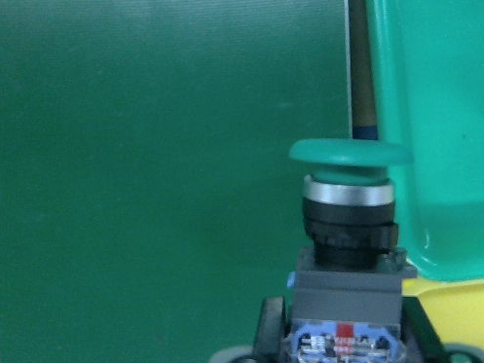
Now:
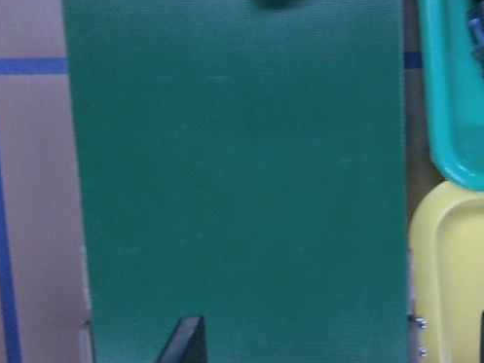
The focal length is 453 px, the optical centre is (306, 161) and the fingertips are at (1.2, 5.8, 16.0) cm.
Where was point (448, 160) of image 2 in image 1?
[410, 250]
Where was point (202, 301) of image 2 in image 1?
out of view
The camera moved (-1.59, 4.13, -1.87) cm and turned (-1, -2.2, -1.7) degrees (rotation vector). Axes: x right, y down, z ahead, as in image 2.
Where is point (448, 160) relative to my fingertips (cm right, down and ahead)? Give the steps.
In image 1: (410, 250)
Lens distortion: small
Without the rotation = (410, 250) rotated by (1, 2.2, 1.7) degrees = (426, 246)
Shift in y = 246 - 160 = 86 px
Pixels from centre = 246 - 161 = 85 px
Depth = (focal length · move down - pixels from centre · move ahead) / shift = (453 · 4.13 - 85 · (-1.87)) / 86 = (1870.89 - (-158.95)) / 86 = 2029.84 / 86 = 23.6 cm
Right of the camera = (x - centre x) · depth / focal length = (448 - 306) · 23.6 / 453 = 7.4 cm
Down from the camera = (y - centre y) · depth / focal length = (160 - 161) · 23.6 / 453 = -0.1 cm
Offset = (right, down, depth) - fingertips = (7.4, -0.1, 23.6) - (1.2, 5.8, 16.0) = (6.2, -5.9, 7.6) cm
Would the fingertips close on that exact spot? no
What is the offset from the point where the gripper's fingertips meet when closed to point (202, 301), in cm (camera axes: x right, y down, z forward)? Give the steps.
In image 1: out of view, so can't triangulate
Estimated depth ≈ 21.5 cm
Right of the camera = (x - centre x) · depth / focal length = (202 - 306) · 21.5 / 453 = -4.9 cm
Down from the camera = (y - centre y) · depth / focal length = (301 - 161) · 21.5 / 453 = 6.6 cm
Offset = (right, down, depth) - fingertips = (-4.9, 6.6, 21.5) - (1.2, 5.8, 16.0) = (-6.1, 0.8, 5.5) cm
Would the fingertips close on that exact spot? no
